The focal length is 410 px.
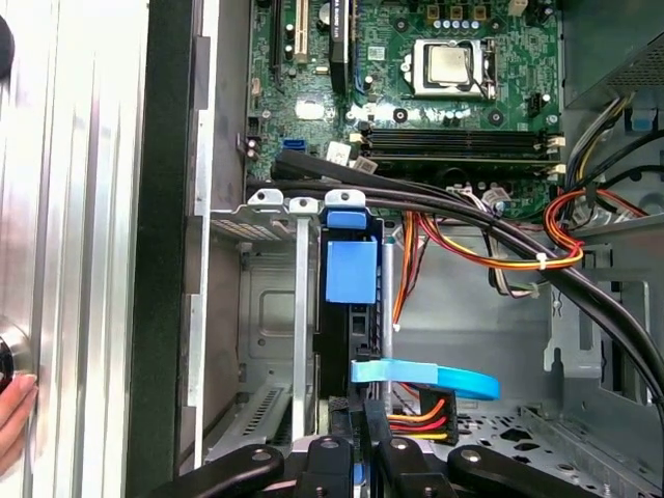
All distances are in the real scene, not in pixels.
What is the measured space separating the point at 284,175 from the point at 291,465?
0.658 feet

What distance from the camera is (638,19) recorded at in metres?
0.25

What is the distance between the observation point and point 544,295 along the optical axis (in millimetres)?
326

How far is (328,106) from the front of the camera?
12.70 inches

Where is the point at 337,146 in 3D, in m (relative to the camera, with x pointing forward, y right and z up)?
(0.249, 0.003, 0.065)

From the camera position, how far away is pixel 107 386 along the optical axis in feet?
1.08

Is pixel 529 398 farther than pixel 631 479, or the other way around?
pixel 529 398

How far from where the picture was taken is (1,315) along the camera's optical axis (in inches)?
13.16

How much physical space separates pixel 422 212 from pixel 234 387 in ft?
0.61

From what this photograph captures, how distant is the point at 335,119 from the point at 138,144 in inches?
6.57

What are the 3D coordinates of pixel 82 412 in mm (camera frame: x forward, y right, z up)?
(330, -203, -129)

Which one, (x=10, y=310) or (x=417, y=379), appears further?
(x=10, y=310)

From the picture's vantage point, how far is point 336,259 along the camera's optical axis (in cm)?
17.4

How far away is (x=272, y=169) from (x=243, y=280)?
0.09 m

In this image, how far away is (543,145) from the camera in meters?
0.30

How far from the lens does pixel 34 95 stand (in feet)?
1.14

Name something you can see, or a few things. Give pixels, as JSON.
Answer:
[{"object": "light blue flat data cable", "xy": [424, 376]}]
